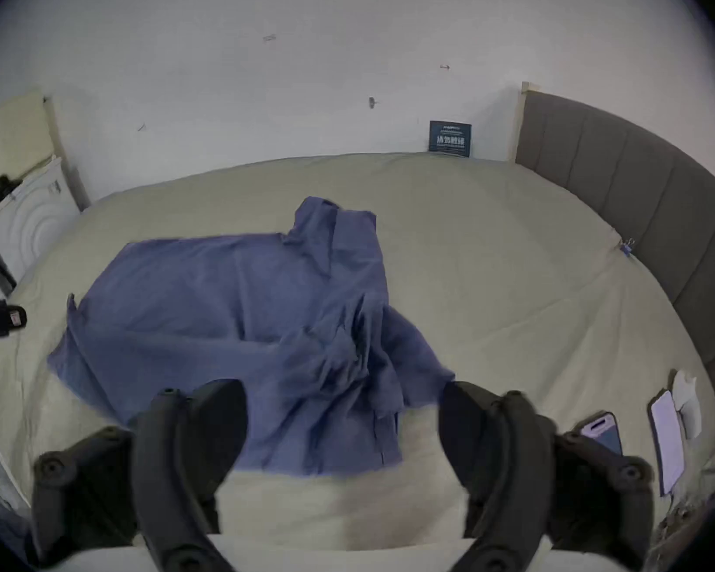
How far is the spot at pixel (146, 380) from where the picture was taken?

20.1 centimetres

Say the depth of the spot at pixel (180, 203).

54.8 centimetres

Tell me which of the spot at pixel (270, 423) and the spot at pixel (259, 322) is more distant from the lens.

the spot at pixel (259, 322)

Between the spot at pixel (146, 380) and the spot at pixel (341, 171), how far is it?

62.8 centimetres

how far away is the spot at pixel (151, 115) from the camera in this shot

60.0 centimetres

